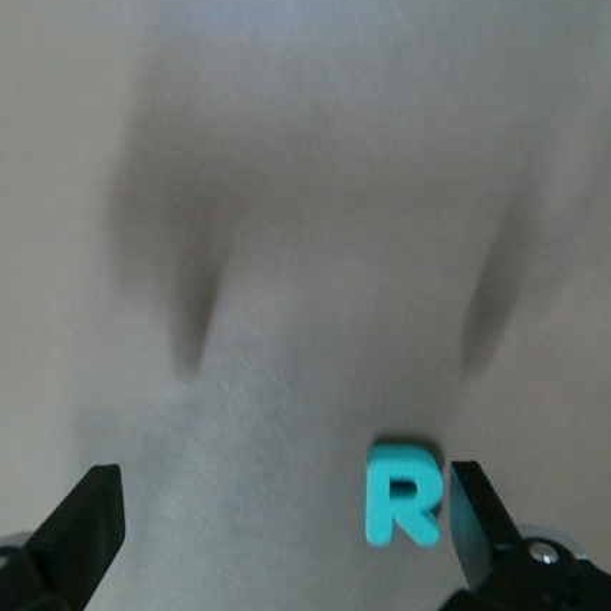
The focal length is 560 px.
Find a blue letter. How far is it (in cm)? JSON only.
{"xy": [401, 475], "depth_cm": 18.2}
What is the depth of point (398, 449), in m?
0.186
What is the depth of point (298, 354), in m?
0.180
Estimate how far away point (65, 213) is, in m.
0.169
